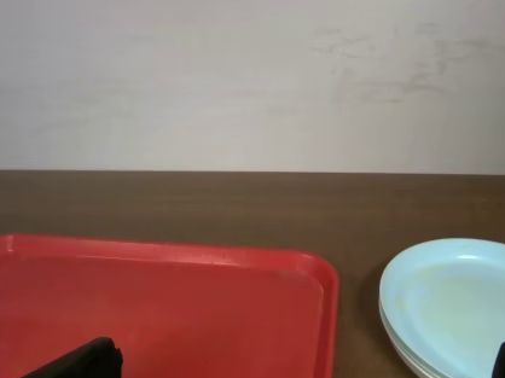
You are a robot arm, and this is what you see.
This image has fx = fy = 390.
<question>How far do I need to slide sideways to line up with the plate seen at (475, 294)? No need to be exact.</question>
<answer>15 cm to the right</answer>
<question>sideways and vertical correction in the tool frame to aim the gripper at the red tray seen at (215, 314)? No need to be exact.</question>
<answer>8 cm to the left and 15 cm down</answer>
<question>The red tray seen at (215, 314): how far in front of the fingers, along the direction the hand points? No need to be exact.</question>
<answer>21 cm</answer>
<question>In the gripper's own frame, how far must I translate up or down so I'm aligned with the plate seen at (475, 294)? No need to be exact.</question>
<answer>14 cm down</answer>
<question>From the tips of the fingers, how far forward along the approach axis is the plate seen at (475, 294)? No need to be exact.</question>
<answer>22 cm</answer>
